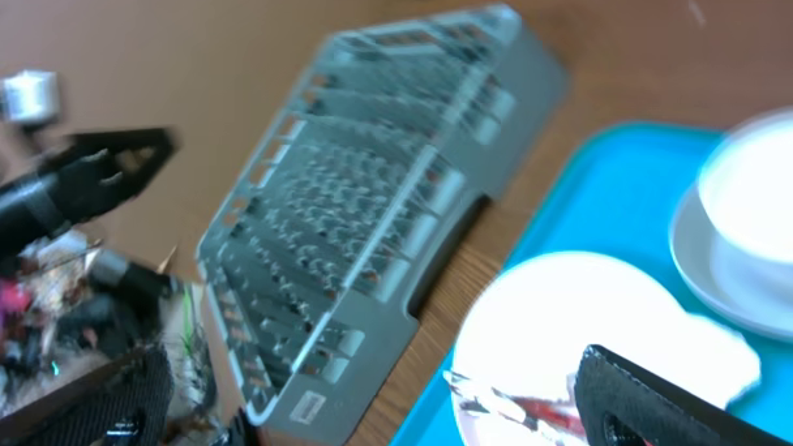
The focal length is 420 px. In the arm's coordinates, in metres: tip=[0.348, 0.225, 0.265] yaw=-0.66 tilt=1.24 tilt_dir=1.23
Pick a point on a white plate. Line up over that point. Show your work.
White plate: at (731, 279)
Where the gripper would land: below the picture
Gap right in the picture ≈ 0.075 m
Gap up in the picture ≈ 0.097 m
Picture right, in the arm's axes = (cos(yaw), sin(yaw)) = (cos(-0.66), sin(-0.66)) = (0.790, -0.613)
Picture up, in the arm's axes = (-sin(yaw), cos(yaw)) = (0.613, 0.790)
Move = gap right · picture right + gap up · picture up = 0.075 · (0.790, -0.613) + 0.097 · (0.613, 0.790) = (0.119, 0.031) m
New position = tip + move = (0.348, 0.225) + (0.119, 0.031) = (0.467, 0.256) m
Distance to move = √(0.119² + 0.031²) = 0.123 m
Lined up before the move (within 0.02 m)? 0.123 ≥ 0.02, so no
